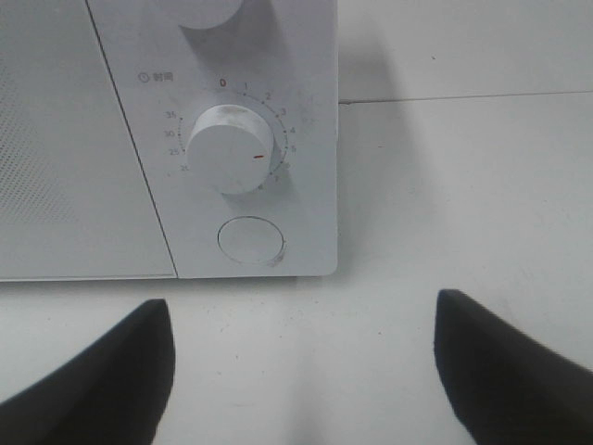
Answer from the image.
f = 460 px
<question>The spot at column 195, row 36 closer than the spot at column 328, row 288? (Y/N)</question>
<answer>Y</answer>
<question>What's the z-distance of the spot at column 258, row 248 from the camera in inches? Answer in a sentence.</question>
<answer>From the lens, the spot at column 258, row 248 is about 9.9 inches away.</answer>
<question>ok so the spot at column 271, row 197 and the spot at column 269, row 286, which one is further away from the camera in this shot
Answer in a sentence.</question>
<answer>In terms of distance to the camera, between the spot at column 271, row 197 and the spot at column 269, row 286 the larger belongs to the spot at column 269, row 286.</answer>
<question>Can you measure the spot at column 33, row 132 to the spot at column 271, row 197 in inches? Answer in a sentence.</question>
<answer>A string stretched from the spot at column 33, row 132 to the spot at column 271, row 197 would measure 4.5 inches.</answer>
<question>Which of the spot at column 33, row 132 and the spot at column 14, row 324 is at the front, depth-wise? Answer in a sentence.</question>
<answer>Of the spot at column 33, row 132 and the spot at column 14, row 324, the camera is closer to the spot at column 33, row 132.</answer>
